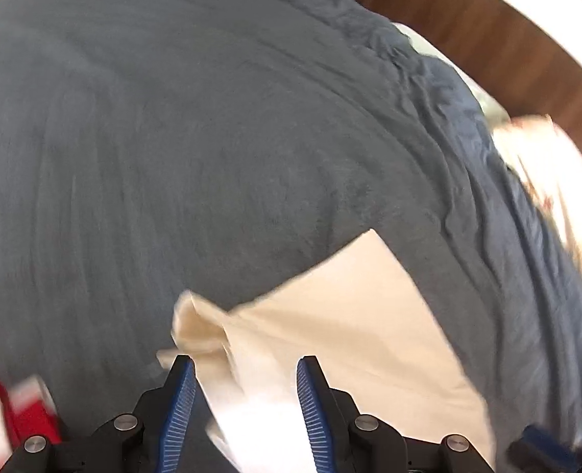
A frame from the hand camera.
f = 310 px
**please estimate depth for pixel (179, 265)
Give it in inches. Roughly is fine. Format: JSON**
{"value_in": 8}

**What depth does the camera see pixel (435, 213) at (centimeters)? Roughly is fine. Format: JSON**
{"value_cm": 37}

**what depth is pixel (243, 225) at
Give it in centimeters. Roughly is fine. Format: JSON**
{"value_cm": 25}

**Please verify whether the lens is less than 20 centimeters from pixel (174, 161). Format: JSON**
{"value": false}

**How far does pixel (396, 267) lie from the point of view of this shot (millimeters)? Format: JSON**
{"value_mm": 289}

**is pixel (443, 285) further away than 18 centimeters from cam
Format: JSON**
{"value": true}

